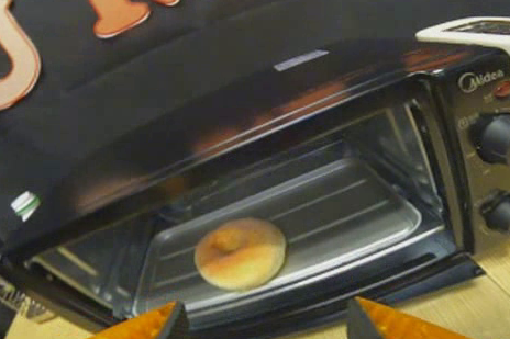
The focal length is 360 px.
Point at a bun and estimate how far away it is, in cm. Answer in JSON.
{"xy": [239, 253], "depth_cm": 24.7}
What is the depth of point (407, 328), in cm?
11.1
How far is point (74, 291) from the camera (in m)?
0.235
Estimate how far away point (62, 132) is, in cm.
65.0
